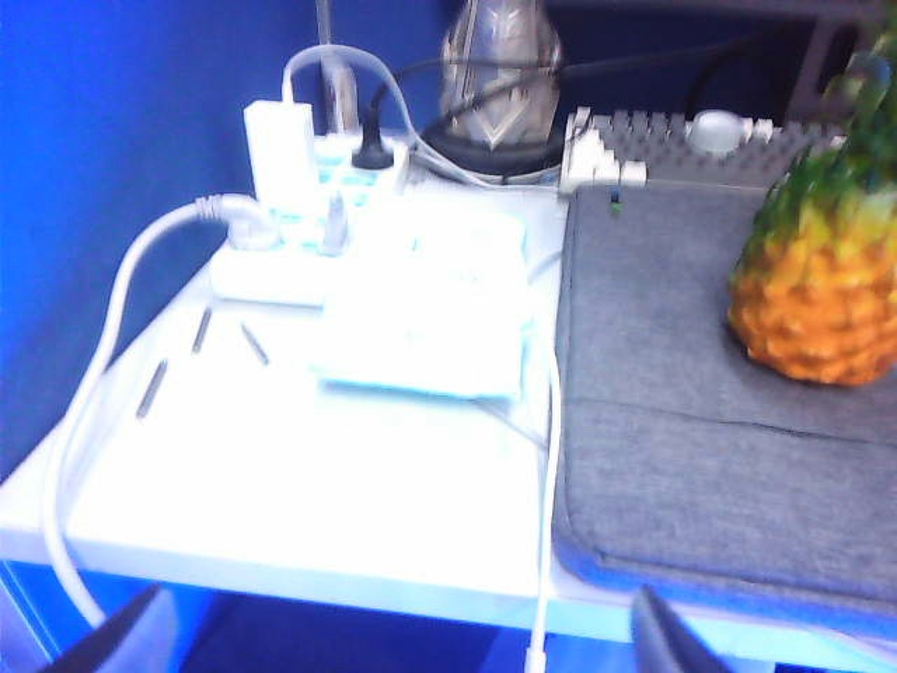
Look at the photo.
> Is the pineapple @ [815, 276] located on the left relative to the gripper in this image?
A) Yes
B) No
B) No
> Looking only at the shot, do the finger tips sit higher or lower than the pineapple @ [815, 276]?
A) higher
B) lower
B) lower
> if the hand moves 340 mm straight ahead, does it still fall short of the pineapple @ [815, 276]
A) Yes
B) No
B) No
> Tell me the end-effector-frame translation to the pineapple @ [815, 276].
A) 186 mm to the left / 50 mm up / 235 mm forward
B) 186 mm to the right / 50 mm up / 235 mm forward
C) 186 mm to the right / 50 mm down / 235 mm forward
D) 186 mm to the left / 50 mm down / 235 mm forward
C) 186 mm to the right / 50 mm down / 235 mm forward
